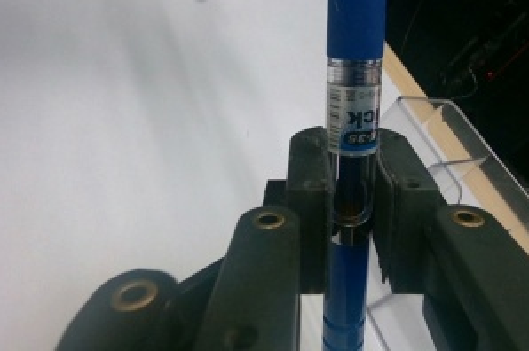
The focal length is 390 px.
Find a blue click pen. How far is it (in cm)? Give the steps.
Location: (350, 250)
Edges: (328, 137), (376, 138)
Size in pixels = √((376 − 328)² + (138 − 137)²) = 48 px
Real size ≈ 1.1 cm
Depth = focal length × real size / size in pixels = 390 × 1.1 / 48 = 8.9 cm
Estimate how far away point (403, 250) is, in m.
0.078
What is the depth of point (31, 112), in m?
0.209
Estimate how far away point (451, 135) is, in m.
0.241
